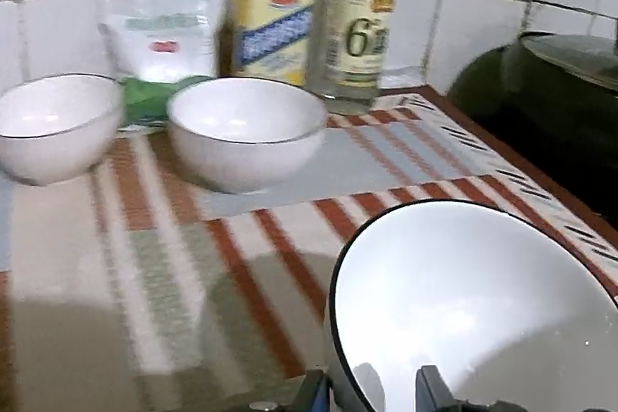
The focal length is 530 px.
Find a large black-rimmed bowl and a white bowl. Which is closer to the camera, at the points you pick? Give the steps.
Large black-rimmed bowl: at (466, 289), depth: about 20.8 cm
White bowl: at (247, 124), depth: about 40.8 cm
Depths: 20.8 < 40.8
Closer to the camera: large black-rimmed bowl
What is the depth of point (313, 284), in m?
0.32
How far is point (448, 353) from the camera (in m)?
0.20
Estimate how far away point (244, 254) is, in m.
0.33
